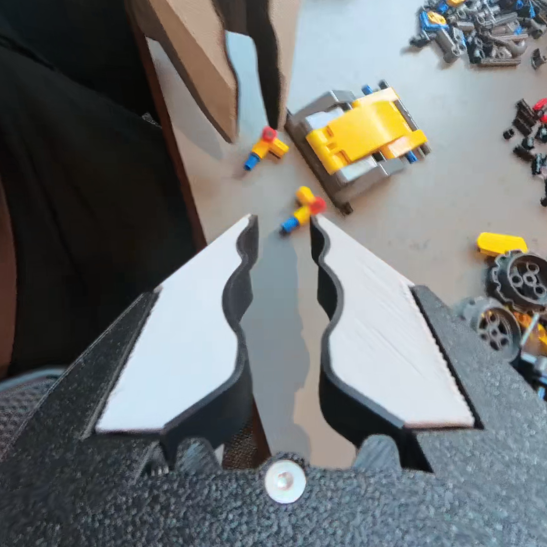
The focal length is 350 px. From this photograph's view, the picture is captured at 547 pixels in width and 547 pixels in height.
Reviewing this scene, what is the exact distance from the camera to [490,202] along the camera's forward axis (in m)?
0.224

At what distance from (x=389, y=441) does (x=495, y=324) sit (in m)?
0.167

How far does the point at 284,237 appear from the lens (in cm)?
18.1

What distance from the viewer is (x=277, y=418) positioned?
6.42 inches

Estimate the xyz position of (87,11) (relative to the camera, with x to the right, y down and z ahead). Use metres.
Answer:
(-0.160, -0.228, 0.303)

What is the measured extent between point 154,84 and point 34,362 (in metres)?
0.180

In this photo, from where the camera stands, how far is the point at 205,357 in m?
0.078

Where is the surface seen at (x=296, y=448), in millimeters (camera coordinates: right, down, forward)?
(11, 78, 162)

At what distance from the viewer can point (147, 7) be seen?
0.118 meters

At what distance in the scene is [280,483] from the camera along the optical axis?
5.7 cm

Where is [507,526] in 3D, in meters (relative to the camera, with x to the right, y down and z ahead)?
(0.032, 0.034, 0.048)

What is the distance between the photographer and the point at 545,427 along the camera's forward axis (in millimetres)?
63

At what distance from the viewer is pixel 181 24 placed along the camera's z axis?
0.119 meters

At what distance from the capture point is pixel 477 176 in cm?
22.5
